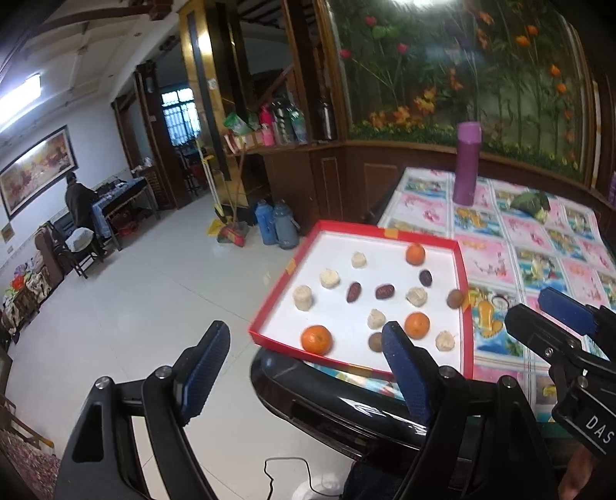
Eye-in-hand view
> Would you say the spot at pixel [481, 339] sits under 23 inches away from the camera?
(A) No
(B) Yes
B
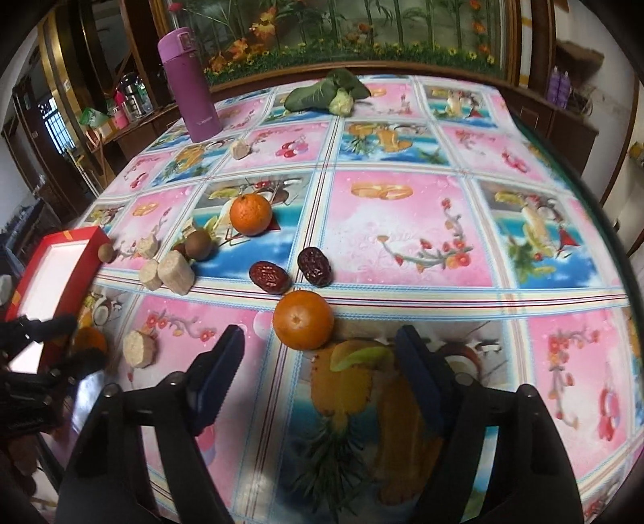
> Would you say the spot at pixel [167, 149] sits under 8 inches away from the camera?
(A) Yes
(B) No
B
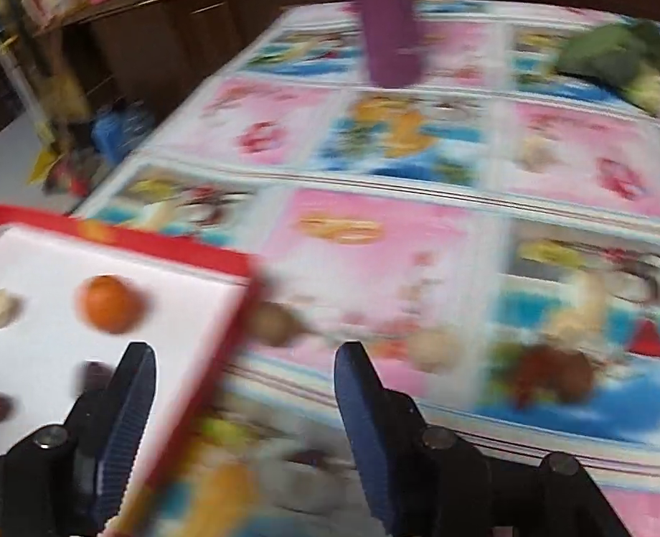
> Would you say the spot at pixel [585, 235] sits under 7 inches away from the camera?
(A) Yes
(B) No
B
